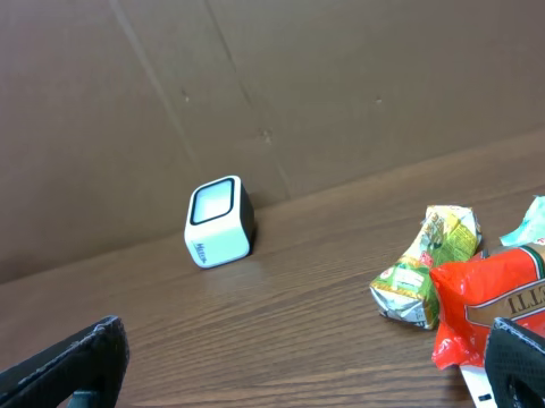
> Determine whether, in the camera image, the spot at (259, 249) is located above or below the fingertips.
above
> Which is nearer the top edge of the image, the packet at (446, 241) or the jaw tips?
the packet at (446, 241)
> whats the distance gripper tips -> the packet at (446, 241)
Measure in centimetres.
29.3
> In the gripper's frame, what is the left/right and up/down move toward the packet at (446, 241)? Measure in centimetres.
right: 13.4; down: 11.1
